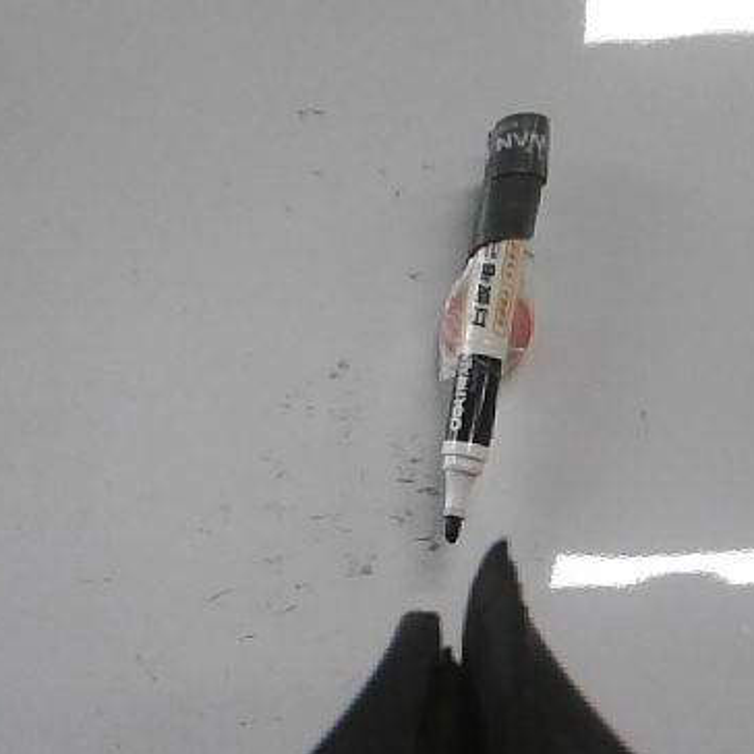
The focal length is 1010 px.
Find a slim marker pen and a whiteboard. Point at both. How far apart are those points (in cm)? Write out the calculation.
Slim marker pen: pixel (487, 334), depth ≈ 31.9 cm
Whiteboard: pixel (56, 311), depth ≈ 35.1 cm
Difference in the image plane ≈ 14.8 cm
Depth difference = 35.1 - 31.9 = 3.2 cm
Total distance = √(difference in the image plane² + depth difference²) = √(14.8² + 3.2²) = 15.1 cm
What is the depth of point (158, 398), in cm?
34.4
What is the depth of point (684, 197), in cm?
35.5
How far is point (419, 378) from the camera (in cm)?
34.4
